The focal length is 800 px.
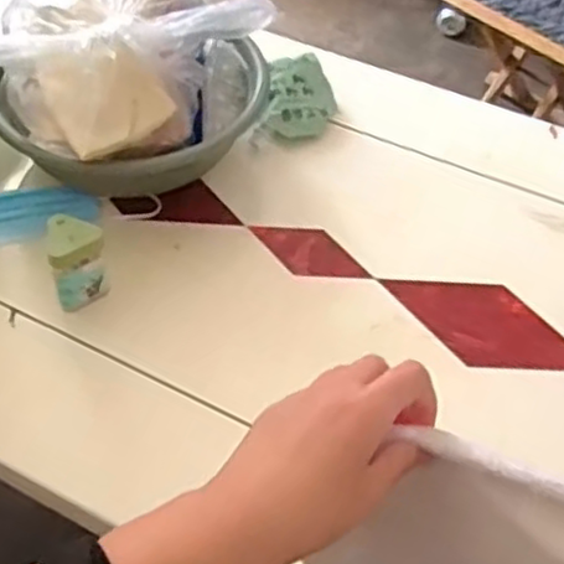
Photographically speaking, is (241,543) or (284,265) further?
(284,265)

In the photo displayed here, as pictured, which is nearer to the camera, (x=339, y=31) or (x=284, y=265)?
(x=284, y=265)

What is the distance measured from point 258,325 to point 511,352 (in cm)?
22.6

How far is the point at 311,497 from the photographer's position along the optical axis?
0.36m

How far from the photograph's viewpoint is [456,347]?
719mm

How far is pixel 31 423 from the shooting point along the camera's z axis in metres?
0.69

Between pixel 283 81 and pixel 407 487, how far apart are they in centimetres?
53.5

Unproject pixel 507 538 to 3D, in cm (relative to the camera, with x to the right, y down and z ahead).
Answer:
(11.8, 13.5, 42.6)

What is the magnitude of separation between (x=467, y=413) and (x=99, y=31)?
45.8cm

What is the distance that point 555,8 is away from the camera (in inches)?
53.35

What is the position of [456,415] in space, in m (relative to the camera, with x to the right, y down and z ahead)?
(0.147, 0.113, 0.683)

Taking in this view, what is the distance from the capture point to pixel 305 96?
0.88 meters

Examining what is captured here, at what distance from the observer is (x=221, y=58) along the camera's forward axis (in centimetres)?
84.8

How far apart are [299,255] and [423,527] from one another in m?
0.35

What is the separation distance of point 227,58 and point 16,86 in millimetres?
232

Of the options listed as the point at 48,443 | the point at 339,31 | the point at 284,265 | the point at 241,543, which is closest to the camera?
the point at 241,543

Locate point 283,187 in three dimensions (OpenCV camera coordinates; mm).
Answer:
(0, -98, 838)

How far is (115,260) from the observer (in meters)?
0.75

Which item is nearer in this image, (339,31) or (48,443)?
(48,443)

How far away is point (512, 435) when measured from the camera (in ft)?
2.23

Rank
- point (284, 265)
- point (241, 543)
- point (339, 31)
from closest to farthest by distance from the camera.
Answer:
point (241, 543) → point (284, 265) → point (339, 31)

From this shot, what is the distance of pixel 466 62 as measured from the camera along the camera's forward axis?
5.554 ft

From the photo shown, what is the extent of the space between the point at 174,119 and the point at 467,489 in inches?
17.12
